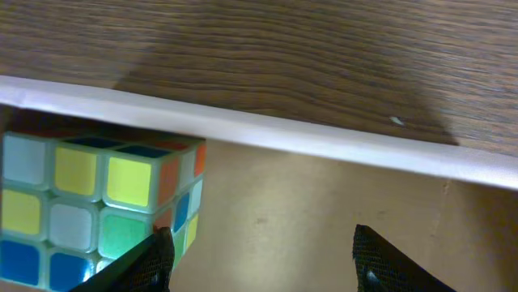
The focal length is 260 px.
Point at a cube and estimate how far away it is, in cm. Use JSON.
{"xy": [73, 214], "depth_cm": 9.7}
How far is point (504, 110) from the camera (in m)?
0.125
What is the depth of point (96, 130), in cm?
13.0
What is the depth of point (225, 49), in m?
0.134
